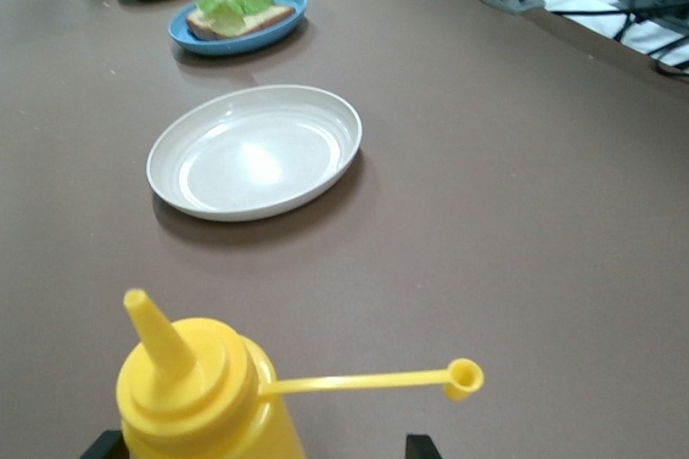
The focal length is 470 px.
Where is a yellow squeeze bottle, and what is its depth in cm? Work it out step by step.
Location: (219, 441)
Opposite edges: (135, 457), (282, 402)
Span in the image = √((282 − 135)² + (457 − 402)²) = 157 px
Physical span ≈ 4.2 cm
Distance = focal length × physical span / span in the image = 470 × 4.2 / 157 = 12.6 cm
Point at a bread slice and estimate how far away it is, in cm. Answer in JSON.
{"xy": [203, 27], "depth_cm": 64.6}
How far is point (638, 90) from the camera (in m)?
0.438
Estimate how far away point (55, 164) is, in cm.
50.6
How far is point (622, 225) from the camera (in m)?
0.332
